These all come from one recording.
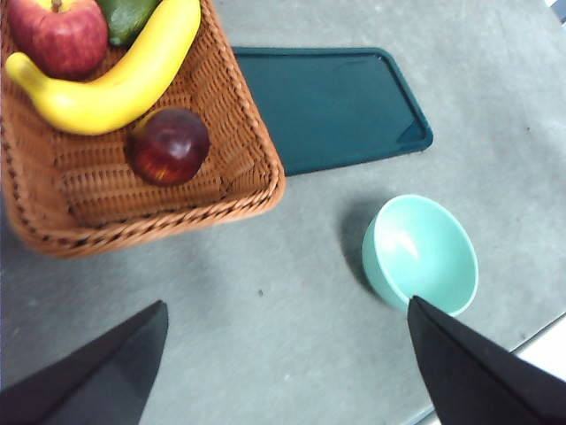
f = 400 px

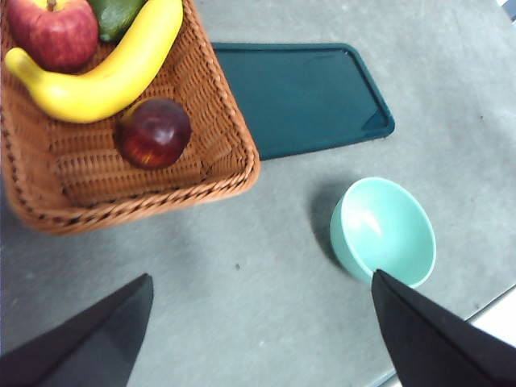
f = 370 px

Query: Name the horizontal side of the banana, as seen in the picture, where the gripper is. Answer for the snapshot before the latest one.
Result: Right.
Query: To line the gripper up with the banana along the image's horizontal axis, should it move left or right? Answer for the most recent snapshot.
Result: Left.
